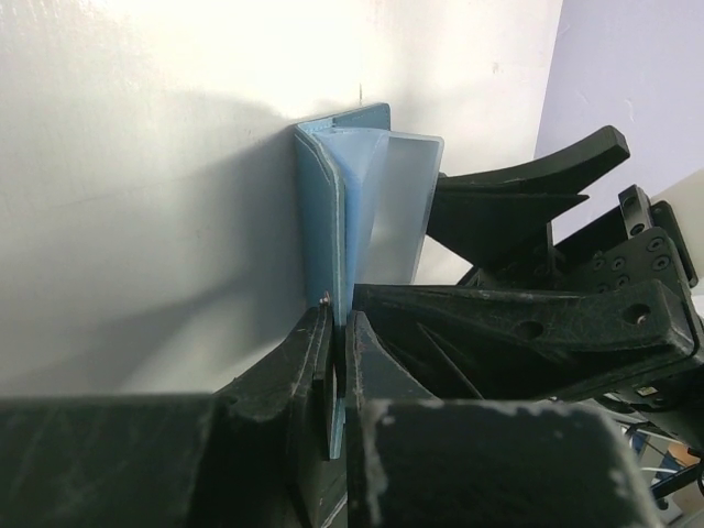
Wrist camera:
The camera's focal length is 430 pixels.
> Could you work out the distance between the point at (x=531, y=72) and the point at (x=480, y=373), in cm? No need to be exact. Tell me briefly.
Between the point at (x=531, y=72) and the point at (x=480, y=373), the distance is 47cm.
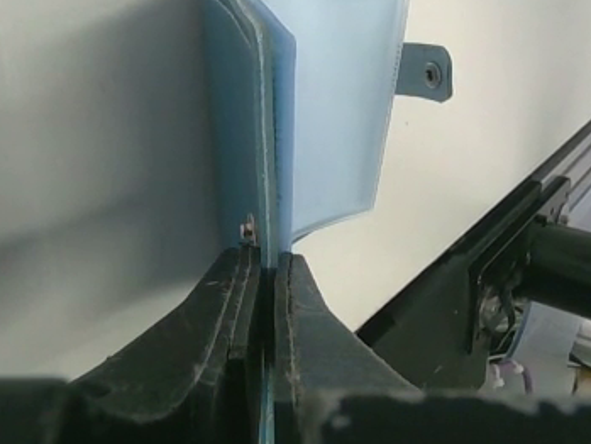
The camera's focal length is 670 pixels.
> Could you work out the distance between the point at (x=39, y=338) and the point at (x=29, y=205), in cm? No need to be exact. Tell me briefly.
Between the point at (x=39, y=338) and the point at (x=29, y=205), the distance is 4cm.
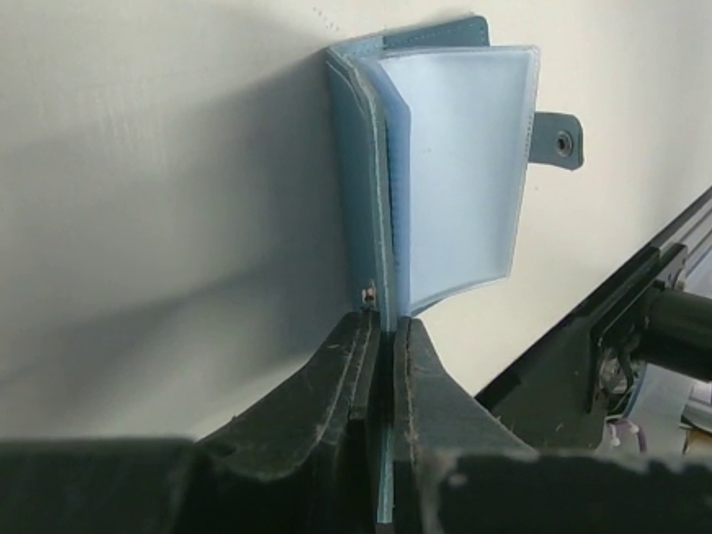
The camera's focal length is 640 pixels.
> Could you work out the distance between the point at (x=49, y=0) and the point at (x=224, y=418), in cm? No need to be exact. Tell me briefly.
Between the point at (x=49, y=0) and the point at (x=224, y=418), the distance is 12cm.
